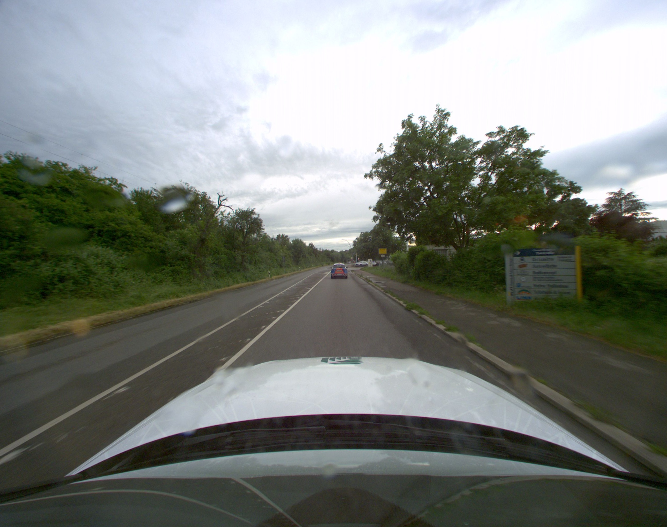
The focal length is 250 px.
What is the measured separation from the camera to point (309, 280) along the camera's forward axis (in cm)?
2340

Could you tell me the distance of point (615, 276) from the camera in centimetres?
536

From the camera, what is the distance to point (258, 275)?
32.3 m

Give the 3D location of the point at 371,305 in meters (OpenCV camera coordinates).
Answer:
(1.19, 1.54, 8.91)

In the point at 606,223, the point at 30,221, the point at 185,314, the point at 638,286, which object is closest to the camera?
the point at 638,286

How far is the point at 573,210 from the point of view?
105 ft

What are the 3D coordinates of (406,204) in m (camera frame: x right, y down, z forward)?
(3.69, -3.06, 13.45)

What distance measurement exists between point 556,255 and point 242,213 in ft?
90.8

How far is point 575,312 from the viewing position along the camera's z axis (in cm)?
570

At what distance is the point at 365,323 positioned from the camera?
253 inches

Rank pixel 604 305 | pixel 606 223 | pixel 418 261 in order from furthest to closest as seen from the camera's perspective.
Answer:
pixel 606 223 > pixel 418 261 > pixel 604 305

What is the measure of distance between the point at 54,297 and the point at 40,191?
988 centimetres

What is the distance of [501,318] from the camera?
19.8 ft

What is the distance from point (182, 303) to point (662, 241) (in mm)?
65686

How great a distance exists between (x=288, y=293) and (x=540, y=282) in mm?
10289

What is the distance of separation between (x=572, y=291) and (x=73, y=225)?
74.3 feet

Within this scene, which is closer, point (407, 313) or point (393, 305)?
point (407, 313)

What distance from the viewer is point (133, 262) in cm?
1453

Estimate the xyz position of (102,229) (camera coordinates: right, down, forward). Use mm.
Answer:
(-14282, -1946, 15099)

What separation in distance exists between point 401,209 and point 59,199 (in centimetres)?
2043

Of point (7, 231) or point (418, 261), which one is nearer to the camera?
point (7, 231)

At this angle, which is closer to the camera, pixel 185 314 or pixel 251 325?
pixel 251 325

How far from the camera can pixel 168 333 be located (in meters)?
6.16
